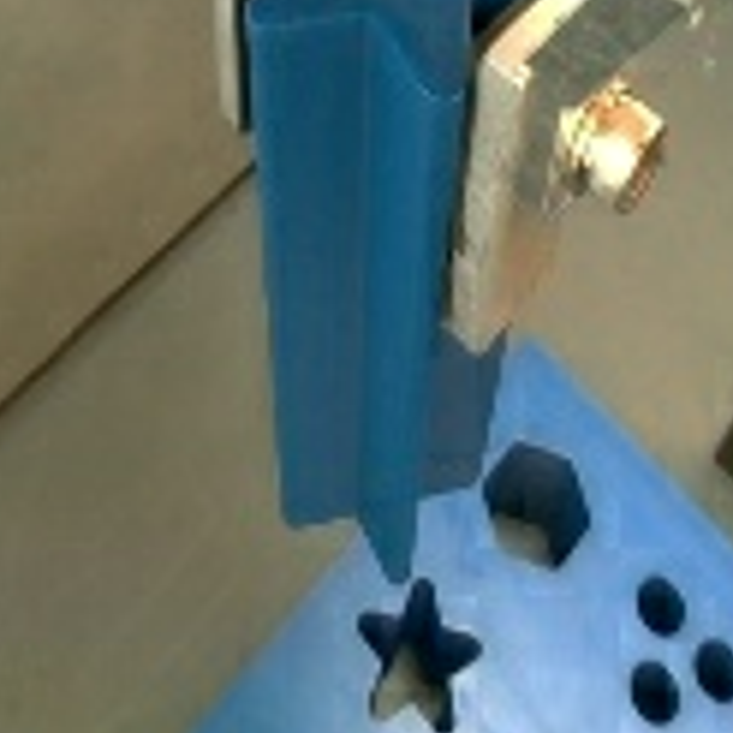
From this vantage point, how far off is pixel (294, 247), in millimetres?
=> 137 mm from the camera.
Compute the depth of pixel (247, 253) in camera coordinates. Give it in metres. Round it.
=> Looks like 0.48 m.
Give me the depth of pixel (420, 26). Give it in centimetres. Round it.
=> Somewhere near 12 cm.
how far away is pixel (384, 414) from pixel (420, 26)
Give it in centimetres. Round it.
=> About 5 cm apart.
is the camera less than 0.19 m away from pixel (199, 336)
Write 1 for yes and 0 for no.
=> 0
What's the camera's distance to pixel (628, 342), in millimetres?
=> Looks like 478 mm.
